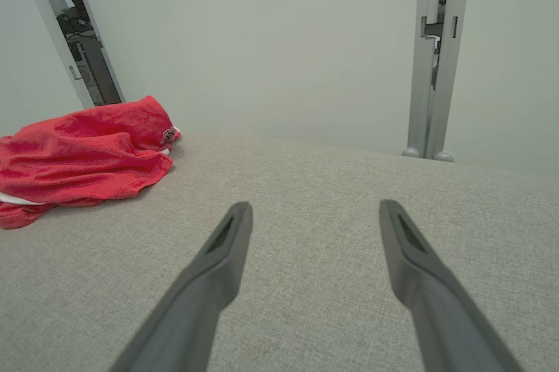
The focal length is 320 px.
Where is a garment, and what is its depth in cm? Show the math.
Pixel: (82, 158)
Opposite edges: (31, 124), (54, 206)
Apparent size = sqrt((54 - 31)^2 + (206 - 124)^2) = 85 px
Physical size: about 9.8 cm
Depth = focal length * physical size / apparent size = 320 * 9.8 / 85 = 36.9 cm
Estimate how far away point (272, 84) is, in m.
0.795
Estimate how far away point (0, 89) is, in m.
0.693
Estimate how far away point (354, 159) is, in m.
0.424
